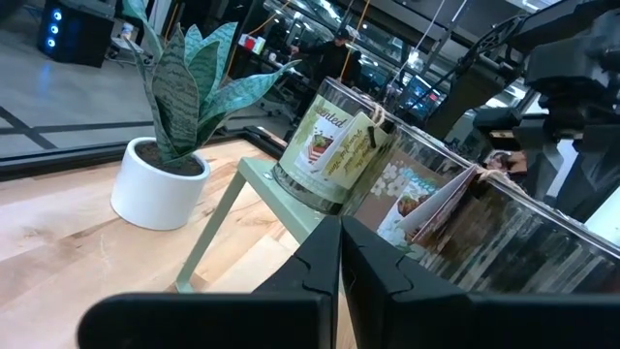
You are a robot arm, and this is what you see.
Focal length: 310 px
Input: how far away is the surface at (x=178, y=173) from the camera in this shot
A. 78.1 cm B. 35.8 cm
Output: B
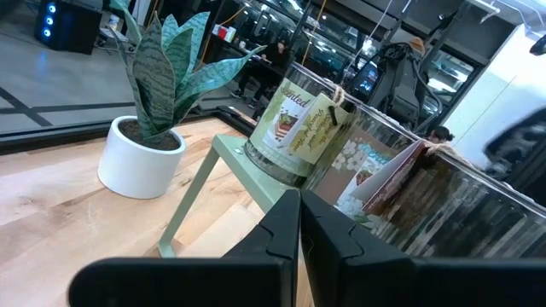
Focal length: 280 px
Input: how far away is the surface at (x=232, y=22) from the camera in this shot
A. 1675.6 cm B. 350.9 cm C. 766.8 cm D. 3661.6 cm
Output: B
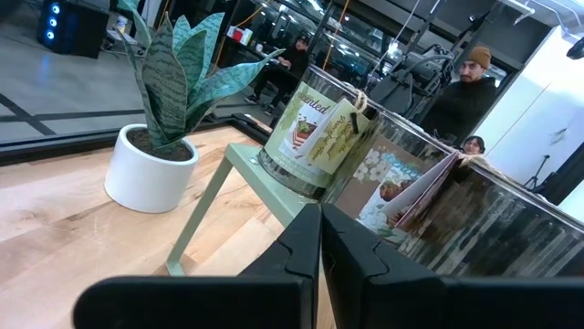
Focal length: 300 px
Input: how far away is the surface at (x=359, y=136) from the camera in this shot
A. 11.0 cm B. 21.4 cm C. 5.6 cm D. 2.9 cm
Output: B
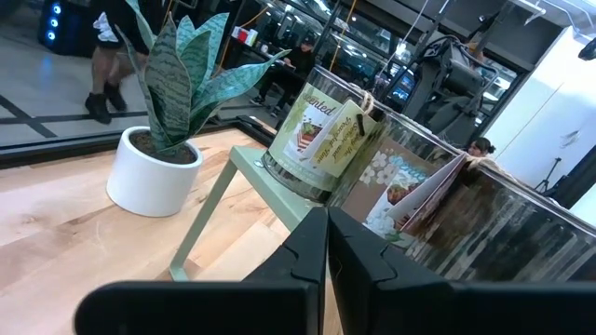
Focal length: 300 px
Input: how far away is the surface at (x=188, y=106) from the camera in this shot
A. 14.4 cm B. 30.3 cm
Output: B
